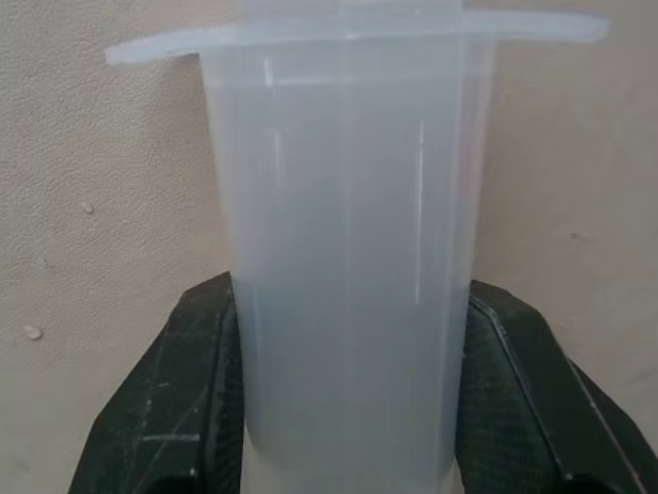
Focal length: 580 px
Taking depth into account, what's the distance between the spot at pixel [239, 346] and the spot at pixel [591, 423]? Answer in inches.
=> 1.9 inches
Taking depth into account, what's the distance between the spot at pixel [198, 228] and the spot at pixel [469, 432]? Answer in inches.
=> 2.1 inches
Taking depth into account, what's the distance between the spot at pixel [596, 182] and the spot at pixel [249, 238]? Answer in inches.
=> 2.6 inches
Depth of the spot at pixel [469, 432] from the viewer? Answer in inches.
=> 3.1 inches
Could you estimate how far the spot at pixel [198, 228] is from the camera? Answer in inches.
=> 3.9 inches
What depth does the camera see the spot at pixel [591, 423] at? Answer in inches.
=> 2.5 inches
